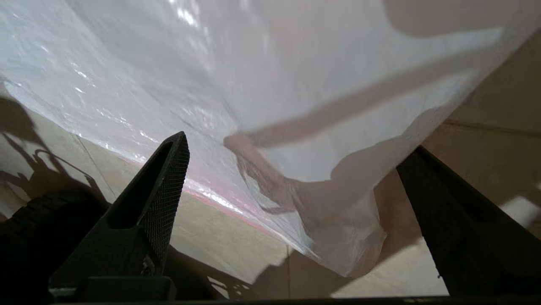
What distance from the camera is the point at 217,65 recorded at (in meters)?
0.20

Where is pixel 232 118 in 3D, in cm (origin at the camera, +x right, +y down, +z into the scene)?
(-3.2, -2.7, 21.9)

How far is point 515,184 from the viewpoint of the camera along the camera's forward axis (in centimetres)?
17.3

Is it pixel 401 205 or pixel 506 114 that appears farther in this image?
pixel 401 205

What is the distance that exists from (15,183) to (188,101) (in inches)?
27.62

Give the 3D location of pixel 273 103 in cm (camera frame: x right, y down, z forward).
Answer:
(0.1, -3.4, 19.4)

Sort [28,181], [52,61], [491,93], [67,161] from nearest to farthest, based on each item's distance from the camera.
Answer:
[491,93] → [52,61] → [67,161] → [28,181]

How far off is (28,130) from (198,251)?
1.084ft

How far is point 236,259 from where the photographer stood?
411 mm

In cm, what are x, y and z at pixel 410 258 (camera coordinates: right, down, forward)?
(13.0, 10.0, 25.3)

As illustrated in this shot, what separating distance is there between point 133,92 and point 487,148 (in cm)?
27.4

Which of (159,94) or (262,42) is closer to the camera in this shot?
(262,42)

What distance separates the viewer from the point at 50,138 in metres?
0.42

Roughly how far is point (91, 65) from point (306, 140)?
20.3cm

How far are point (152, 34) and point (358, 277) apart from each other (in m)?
0.31

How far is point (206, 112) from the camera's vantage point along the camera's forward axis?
0.23m

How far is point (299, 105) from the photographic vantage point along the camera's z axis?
184mm

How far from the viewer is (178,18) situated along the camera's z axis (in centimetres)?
18.0

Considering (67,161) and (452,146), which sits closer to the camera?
(452,146)

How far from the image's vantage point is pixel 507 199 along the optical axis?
0.18 m

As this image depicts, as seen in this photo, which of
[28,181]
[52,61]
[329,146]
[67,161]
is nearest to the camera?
[329,146]

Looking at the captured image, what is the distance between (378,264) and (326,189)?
0.12m

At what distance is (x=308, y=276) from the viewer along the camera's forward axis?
1.150ft
